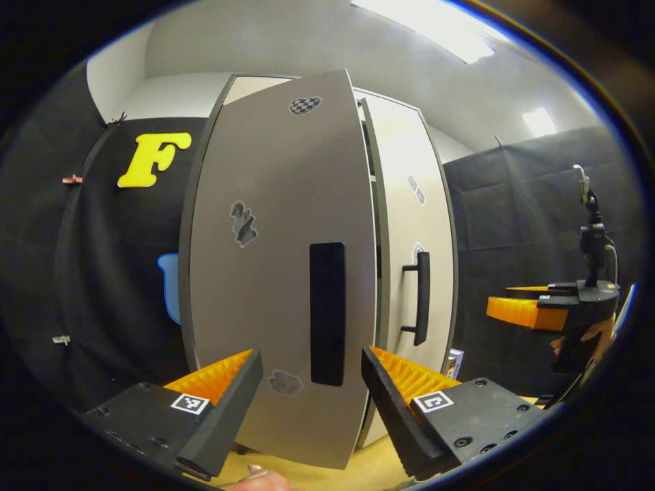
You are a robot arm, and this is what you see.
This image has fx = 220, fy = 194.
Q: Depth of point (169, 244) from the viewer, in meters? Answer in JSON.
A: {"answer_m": 0.650}
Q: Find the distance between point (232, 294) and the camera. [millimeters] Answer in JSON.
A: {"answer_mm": 244}
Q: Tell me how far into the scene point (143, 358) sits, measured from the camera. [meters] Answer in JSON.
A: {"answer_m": 0.499}
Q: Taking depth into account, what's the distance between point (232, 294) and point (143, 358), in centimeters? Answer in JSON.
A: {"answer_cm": 76.5}
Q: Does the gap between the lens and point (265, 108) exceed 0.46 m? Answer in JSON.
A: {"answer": false}
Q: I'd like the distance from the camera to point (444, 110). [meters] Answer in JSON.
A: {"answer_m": 1.644}
